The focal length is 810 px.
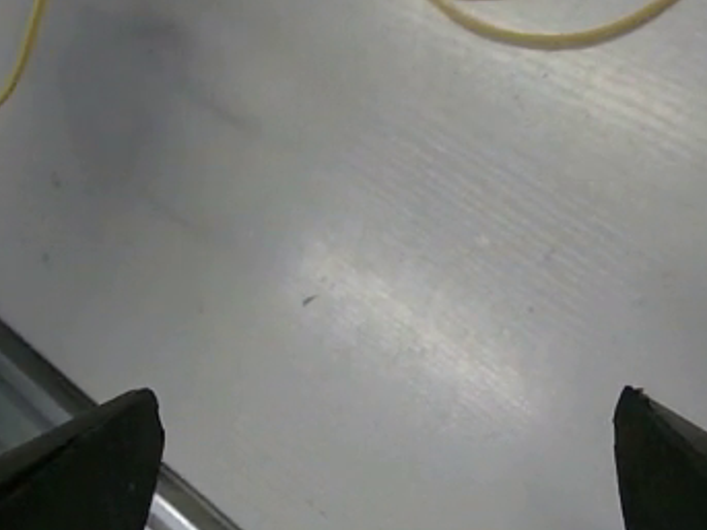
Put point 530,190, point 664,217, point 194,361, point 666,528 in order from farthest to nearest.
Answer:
point 194,361 → point 530,190 → point 664,217 → point 666,528

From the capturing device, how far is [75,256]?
0.425 m

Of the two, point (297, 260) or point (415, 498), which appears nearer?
point (415, 498)

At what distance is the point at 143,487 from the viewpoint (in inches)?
5.54

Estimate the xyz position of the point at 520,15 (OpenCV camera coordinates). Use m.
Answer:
(0.065, -0.097, 0.317)

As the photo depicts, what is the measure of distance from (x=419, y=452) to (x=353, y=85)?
157 millimetres

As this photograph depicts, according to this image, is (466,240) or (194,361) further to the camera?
(194,361)

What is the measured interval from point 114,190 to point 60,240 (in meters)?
0.043

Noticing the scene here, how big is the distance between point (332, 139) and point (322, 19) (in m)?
0.053

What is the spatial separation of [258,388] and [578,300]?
0.493ft

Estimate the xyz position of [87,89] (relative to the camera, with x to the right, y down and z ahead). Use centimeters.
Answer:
(-13.4, -8.8, 42.4)

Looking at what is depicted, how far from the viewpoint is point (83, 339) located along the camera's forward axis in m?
0.421

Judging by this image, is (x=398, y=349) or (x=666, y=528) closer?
(x=666, y=528)

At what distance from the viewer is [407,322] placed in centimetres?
33.5

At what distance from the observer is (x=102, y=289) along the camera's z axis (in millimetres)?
416

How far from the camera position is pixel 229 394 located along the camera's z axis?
14.81 inches

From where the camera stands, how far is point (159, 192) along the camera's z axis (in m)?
0.400

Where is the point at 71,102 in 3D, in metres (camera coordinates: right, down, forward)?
(-0.144, -0.083, 0.430)

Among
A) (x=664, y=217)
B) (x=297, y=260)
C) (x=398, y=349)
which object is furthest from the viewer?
(x=297, y=260)

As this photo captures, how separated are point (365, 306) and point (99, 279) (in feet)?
0.496

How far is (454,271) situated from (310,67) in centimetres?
11.3

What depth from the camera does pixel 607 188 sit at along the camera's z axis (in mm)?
298

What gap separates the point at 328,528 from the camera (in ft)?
1.146
